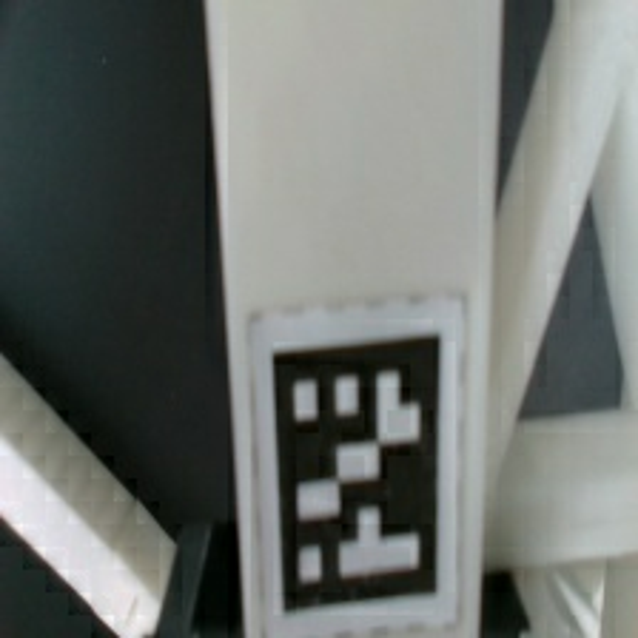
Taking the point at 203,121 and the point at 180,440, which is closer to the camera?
the point at 203,121

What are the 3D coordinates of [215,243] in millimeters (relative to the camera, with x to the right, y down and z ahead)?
(-54, -20, 224)

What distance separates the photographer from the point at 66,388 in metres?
0.23

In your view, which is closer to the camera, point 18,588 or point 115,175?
point 115,175

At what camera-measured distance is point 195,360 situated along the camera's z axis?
0.23 metres

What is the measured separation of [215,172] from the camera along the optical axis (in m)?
0.22

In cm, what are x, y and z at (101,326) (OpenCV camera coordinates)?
(-11.2, 0.3, 22.8)

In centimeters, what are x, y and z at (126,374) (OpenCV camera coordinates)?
(-10.1, 1.8, 23.2)

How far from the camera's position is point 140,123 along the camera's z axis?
0.21 m

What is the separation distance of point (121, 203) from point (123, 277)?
2.1cm

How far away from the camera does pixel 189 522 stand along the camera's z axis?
24.6 centimetres

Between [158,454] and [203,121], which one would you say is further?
[158,454]

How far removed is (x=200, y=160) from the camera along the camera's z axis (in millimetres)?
218

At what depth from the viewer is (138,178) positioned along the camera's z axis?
0.715ft

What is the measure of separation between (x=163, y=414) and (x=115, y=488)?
0.105 ft

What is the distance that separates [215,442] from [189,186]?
0.251ft

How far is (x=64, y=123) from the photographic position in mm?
213

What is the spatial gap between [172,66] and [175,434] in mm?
105

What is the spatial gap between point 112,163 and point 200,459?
9.5 centimetres

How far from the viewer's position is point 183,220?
222 millimetres

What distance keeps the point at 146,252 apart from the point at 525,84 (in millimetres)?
190
